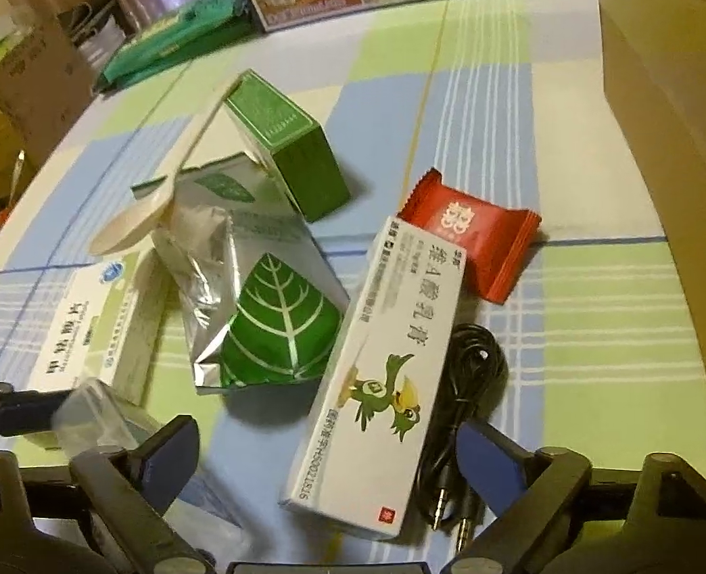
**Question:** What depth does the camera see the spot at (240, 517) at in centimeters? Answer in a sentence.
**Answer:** The estimated depth of the spot at (240, 517) from the camera is 19.4 cm.

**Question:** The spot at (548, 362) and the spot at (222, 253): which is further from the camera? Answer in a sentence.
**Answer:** Looking at the spot at (548, 362) and the spot at (222, 253), the one further back is the spot at (222, 253).

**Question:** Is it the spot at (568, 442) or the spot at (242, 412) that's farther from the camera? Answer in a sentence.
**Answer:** Between the spot at (568, 442) and the spot at (242, 412), the one lying at greater depth is the spot at (242, 412).

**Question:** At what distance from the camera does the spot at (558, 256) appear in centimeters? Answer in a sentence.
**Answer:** In this image, the depth of the spot at (558, 256) is roughly 22.9 cm.

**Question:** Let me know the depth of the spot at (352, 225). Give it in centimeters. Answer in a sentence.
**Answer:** The distance between the camera and the spot at (352, 225) comes out to 28.1 cm.

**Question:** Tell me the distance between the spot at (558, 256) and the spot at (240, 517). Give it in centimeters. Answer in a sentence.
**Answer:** The real-world distance between the spot at (558, 256) and the spot at (240, 517) is approximately 18.7 cm.

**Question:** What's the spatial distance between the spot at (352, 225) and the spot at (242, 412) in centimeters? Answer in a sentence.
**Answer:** Measured in 3D, the distance from the spot at (352, 225) to the spot at (242, 412) is 11.9 cm.

